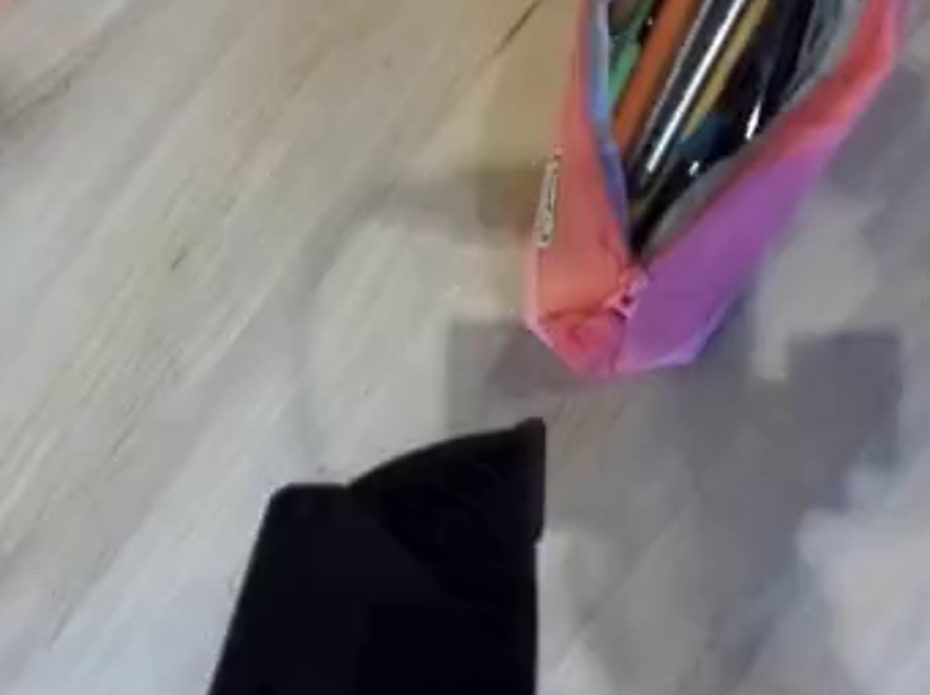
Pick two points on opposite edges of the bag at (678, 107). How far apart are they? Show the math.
Actual size ≈ 10.1 cm
Opposite edges: (566, 87), (842, 138)
Apparent size = √((842 − 566)² + (138 − 87)²) = 281 px
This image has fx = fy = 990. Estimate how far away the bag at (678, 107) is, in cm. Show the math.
Distance = focal length × actual size ÷ apparent size = 990 × 10.1 ÷ 281 = 35.6 cm
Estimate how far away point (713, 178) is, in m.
0.342
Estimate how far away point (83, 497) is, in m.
0.434
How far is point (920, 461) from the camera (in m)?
0.428
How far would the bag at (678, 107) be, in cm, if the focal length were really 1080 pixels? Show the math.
Distance = focal length × actual size ÷ apparent size = 1080 × 10.1 ÷ 281 = 38.8 cm
